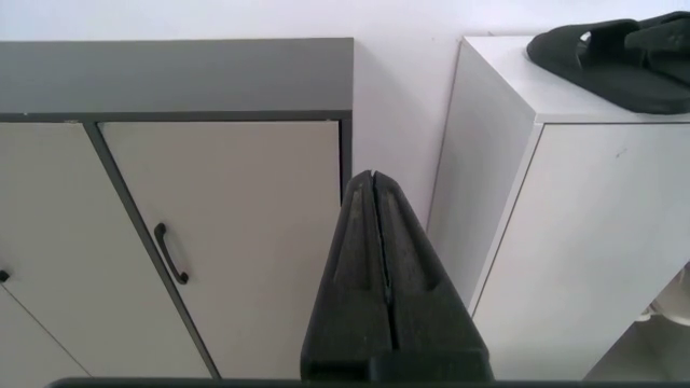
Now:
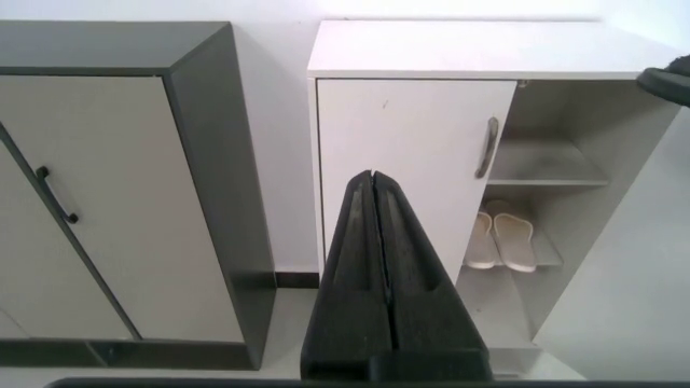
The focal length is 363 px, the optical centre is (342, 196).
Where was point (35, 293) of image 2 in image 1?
[116, 349]
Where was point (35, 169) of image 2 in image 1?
[151, 227]
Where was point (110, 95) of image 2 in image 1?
[268, 144]
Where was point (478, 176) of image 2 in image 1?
out of view
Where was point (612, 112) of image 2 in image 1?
out of view
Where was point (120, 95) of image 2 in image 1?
[281, 144]
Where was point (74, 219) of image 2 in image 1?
[185, 279]
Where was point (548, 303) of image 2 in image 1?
out of view
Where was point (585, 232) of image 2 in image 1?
out of view
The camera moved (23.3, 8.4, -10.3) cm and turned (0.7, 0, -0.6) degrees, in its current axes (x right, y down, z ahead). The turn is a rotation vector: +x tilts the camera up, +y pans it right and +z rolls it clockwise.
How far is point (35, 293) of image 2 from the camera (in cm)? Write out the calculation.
Match in image 1: (116, 349)
Lens distortion: small
Corrected for the turn = (116, 349) rotated by (-0.7, 0, 0.6) degrees = (113, 352)
Parallax in x = 113 - 35 = 78 px
Pixels from centre = 113 - 342 = -229 px
Depth = (focal length · move right - pixels from centre · move ahead) / parallax = (363 · 23.3 - (-229) · (-10.3)) / 78 = (8457.9 - 2358.7) / 78 = 6099.2 / 78 = 78.2 cm
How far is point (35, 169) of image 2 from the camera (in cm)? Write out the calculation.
Match in image 1: (151, 227)
Lens distortion: small
Corrected for the turn = (151, 227) rotated by (-0.7, 0, 0.6) degrees = (150, 229)
Parallax in x = 150 - 35 = 115 px
Pixels from centre = 150 - 342 = -192 px
Depth = (focal length · move right - pixels from centre · move ahead) / parallax = (363 · 23.3 - (-192) · (-10.3)) / 115 = (8457.9 - 1977.6) / 115 = 6480.3 / 115 = 56.4 cm
